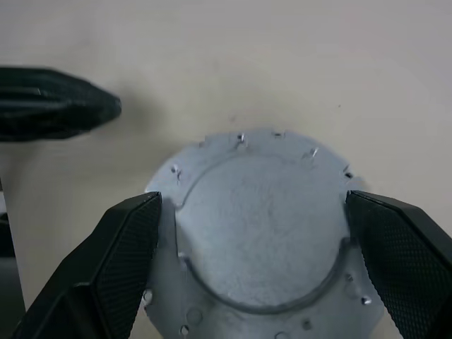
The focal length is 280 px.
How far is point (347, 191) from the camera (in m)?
0.101
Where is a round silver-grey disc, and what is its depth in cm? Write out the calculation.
Location: (256, 260)
Edges: (159, 234), (349, 234)
Apparent span = 349 - 159 = 190 px
Real span ≈ 6.3 cm
Depth = focal length * real span / apparent span = 280 * 6.3 / 190 = 9.3 cm
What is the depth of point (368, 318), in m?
0.079
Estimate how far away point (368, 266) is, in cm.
8.5
